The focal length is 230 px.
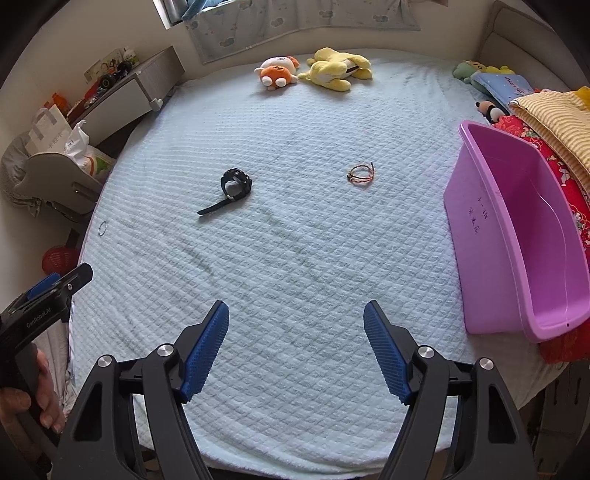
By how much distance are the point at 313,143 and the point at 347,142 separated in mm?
85

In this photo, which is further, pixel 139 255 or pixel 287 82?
pixel 287 82

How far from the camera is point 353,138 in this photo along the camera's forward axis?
501 mm

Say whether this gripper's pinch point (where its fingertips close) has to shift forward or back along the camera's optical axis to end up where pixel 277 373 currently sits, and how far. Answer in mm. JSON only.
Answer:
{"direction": "forward", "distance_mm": 194}

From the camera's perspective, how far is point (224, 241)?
433mm

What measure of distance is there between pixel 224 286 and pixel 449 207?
0.465 meters

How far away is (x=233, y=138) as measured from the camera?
56.2cm

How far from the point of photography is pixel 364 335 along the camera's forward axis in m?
0.331

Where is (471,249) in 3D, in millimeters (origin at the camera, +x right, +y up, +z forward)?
(283, 5, 286)

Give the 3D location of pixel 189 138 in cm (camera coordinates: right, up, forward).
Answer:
(-34.3, 36.4, 60.4)

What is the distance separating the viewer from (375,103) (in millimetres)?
562

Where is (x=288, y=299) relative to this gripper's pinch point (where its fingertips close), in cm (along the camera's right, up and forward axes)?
(-1.4, -4.1, 24.2)

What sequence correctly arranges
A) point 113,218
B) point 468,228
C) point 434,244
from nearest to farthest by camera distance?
point 468,228
point 434,244
point 113,218

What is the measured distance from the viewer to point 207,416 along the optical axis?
0.977 feet

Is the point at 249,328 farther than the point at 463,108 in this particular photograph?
No

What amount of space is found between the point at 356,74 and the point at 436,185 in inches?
21.77

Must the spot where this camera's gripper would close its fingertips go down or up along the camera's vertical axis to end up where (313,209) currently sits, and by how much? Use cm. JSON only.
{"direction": "up", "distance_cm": 11.9}

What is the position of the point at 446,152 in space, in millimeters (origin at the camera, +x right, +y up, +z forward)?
(390, 259, 457)

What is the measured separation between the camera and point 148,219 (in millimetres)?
493

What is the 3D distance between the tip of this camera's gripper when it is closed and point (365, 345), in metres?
0.249

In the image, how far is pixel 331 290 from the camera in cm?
36.7

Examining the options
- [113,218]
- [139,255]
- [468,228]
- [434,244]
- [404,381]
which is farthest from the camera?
[113,218]

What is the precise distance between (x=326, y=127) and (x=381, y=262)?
15.14 inches

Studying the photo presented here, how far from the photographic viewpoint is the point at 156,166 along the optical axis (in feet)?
1.890

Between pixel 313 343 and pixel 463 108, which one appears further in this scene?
pixel 463 108

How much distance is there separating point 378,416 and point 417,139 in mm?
626

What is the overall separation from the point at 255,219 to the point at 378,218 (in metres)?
0.241
